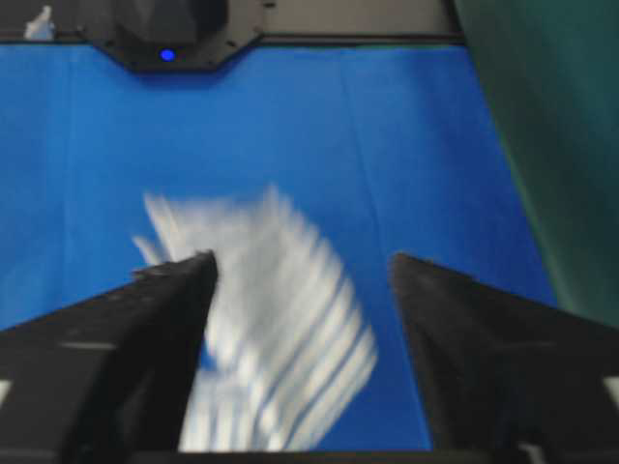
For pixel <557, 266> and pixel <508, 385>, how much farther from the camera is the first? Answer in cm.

47.9

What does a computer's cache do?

It keeps frequently used data close at hand so it can be accessed faster.

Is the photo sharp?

No, it is rather soft and blurry, with little fine detail visible.

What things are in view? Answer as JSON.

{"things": ["crumpled white cloth", "blue surface", "two dark gripper fingers", "dark green shape at the right", "black object at the top"]}

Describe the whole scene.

A crumpled white cloth lies on a blue surface, seen from above. Two dark gripper fingers reach in from the bottom corners. A dark green shape runs down the right side, and a black object sits at the top left.

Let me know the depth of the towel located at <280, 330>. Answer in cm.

50.6

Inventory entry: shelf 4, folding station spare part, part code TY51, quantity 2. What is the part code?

TY51

